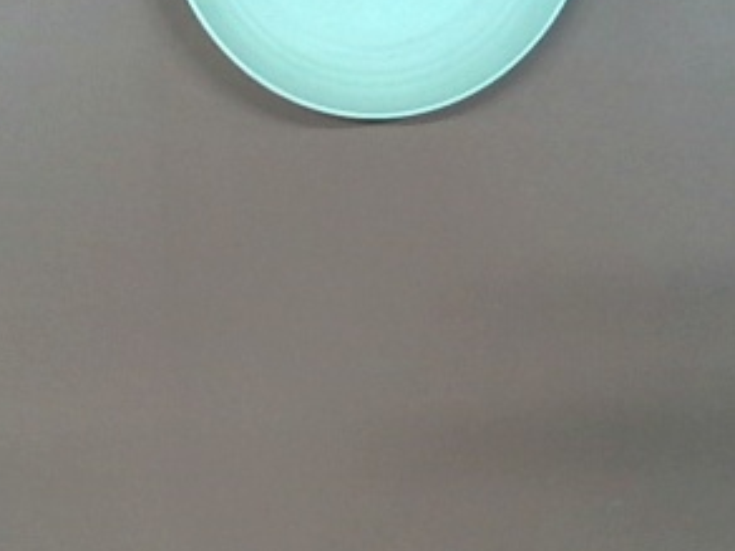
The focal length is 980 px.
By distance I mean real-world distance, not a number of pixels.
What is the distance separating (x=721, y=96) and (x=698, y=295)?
0.383ft

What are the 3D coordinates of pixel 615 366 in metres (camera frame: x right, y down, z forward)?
(0.150, 0.056, 0.607)

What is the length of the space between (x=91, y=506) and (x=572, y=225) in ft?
1.122

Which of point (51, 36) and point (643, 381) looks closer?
point (51, 36)

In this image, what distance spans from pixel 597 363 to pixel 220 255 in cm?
23.9

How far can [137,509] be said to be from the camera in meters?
0.599

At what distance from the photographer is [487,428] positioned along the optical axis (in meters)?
0.608

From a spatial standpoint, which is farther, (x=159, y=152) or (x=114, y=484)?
(x=114, y=484)

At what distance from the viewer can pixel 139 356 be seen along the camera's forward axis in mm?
580

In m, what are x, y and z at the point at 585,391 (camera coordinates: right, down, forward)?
(0.132, 0.072, 0.609)

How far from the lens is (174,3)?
54.3 cm

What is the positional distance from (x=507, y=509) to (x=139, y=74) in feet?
1.142

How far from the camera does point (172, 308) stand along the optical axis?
1.890ft

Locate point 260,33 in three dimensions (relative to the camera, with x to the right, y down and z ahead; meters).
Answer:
(-0.060, -0.133, 0.544)

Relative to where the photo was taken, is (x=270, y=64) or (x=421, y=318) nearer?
(x=270, y=64)

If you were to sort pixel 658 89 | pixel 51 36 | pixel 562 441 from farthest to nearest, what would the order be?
pixel 562 441, pixel 658 89, pixel 51 36

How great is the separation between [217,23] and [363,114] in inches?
3.69

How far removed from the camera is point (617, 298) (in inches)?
23.57

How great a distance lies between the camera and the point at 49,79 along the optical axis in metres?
0.544

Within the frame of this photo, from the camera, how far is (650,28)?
1.867 feet

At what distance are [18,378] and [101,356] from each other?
53mm

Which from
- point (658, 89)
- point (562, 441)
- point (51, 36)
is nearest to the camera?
point (51, 36)

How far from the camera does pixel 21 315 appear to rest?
568 millimetres
